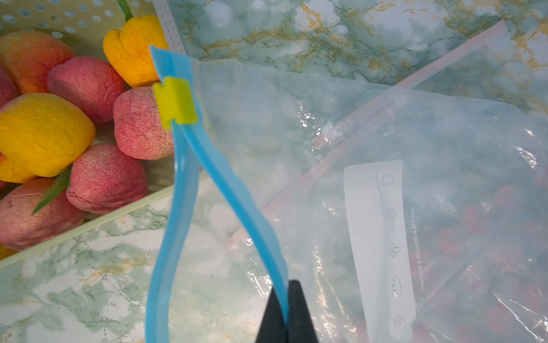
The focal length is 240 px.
Is the spot at x=317, y=304 further back in the scene than the spot at x=301, y=308? Yes or no?
yes

Where along the depth axis is the spot at x=131, y=54, counting from the camera? Use cm. Roughly is fine.
approximately 22 centimeters

Camera-to-spot at x=393, y=118 range? Use cm. Roughly is fine.
approximately 27 centimeters

How far is the spot at x=59, y=260 from me, looking through this camera? Use cm. Roughly is fine.
approximately 26 centimeters

